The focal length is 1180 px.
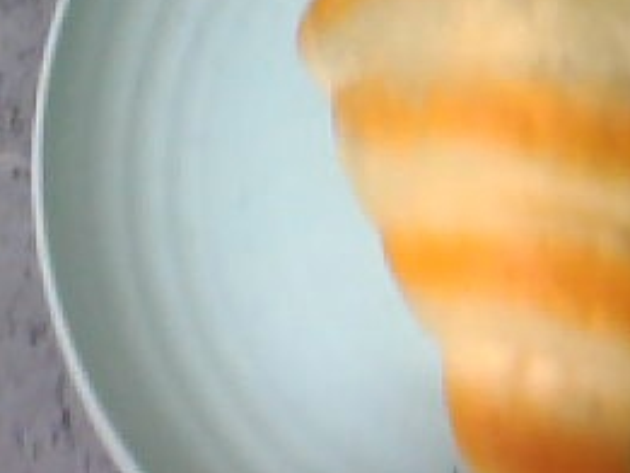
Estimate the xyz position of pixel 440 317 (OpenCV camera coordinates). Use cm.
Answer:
(2.2, 1.4, 20.3)

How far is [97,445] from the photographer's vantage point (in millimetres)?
243

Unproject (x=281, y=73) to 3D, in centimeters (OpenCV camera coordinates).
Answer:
(-0.7, -3.4, 25.1)

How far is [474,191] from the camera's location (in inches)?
7.68

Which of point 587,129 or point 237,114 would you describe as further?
point 237,114

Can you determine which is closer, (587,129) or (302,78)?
(587,129)

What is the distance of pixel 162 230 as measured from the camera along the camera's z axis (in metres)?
0.245

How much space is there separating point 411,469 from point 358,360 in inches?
0.93

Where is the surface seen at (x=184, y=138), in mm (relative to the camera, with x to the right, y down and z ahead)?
(-27, -21, 250)

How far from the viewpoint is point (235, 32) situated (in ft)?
0.835

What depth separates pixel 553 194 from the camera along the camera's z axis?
0.191 metres

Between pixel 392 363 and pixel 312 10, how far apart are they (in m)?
0.069

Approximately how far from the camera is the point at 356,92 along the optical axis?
0.688ft

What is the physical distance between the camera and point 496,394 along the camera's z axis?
0.652 ft

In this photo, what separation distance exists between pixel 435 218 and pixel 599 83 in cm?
3.5

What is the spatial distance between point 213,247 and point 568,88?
0.281 ft

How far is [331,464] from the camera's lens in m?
0.227

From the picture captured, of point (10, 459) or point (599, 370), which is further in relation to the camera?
point (10, 459)

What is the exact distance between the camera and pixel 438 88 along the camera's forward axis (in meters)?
0.197

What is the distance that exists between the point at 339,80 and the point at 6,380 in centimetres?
9.8

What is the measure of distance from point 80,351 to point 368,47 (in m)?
0.077
